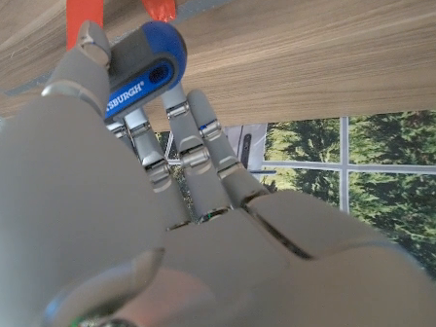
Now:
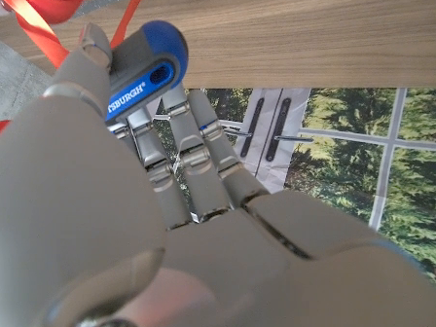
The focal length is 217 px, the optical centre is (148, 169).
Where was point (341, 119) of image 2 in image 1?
[297, 149]
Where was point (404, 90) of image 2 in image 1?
[346, 119]
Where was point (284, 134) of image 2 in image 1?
[250, 168]
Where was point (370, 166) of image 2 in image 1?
[330, 192]
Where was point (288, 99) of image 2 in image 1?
[249, 135]
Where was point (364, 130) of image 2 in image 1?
[319, 158]
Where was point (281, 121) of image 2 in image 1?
[245, 155]
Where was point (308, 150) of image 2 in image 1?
[272, 182]
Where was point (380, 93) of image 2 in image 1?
[326, 123]
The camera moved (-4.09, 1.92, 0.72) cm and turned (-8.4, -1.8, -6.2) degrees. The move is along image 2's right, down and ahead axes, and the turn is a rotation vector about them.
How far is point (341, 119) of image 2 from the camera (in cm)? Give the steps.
Same point in image 1: (297, 149)
Lens distortion: small
With the camera's turn undone = (297, 149) rotated by (8.4, 1.8, 6.2) degrees = (313, 133)
Parallax in x = 313 − 341 = -28 px
Pixels from centre = 313 − 148 = 165 px
Depth = (focal length × move right − pixels from centre × move ahead) / parallax = (217 × (-4.09) − 165 × 0.72) / (-28) = (-887.53 − 118.8) / (-28) = -1006.33 / (-28) = 35.9 cm
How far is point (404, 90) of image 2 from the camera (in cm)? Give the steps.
Same point in image 1: (346, 119)
Lens distortion: small, but non-square pixels can throw off triangulation
Estimated depth ≈ 33.3 cm
